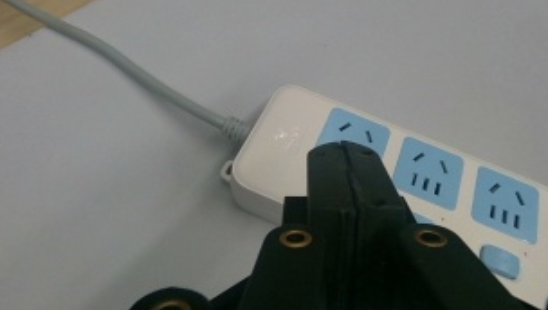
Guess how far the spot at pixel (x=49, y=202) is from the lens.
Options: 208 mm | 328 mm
208 mm
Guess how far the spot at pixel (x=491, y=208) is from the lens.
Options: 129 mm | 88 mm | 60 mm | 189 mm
189 mm
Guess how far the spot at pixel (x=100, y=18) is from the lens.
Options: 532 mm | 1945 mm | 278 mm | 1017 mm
278 mm
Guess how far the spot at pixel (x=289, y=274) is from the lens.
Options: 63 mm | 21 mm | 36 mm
63 mm
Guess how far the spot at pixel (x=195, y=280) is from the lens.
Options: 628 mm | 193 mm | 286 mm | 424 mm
193 mm
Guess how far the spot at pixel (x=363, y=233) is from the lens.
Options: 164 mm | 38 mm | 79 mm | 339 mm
79 mm
